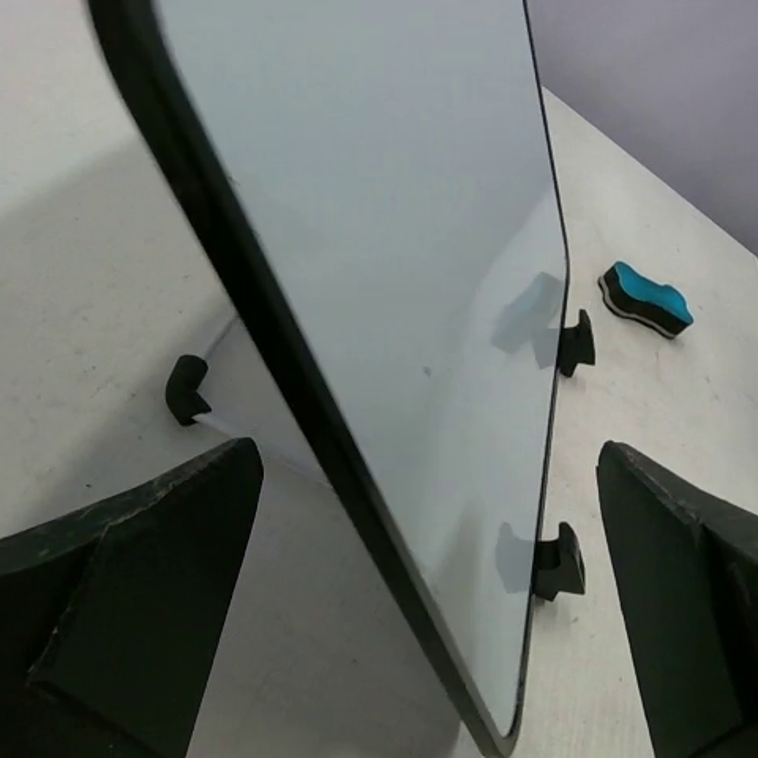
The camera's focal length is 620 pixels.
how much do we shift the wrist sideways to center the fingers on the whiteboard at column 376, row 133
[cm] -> 1.1 cm to the left
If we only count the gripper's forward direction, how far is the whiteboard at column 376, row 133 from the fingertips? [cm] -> approx. 4.6 cm
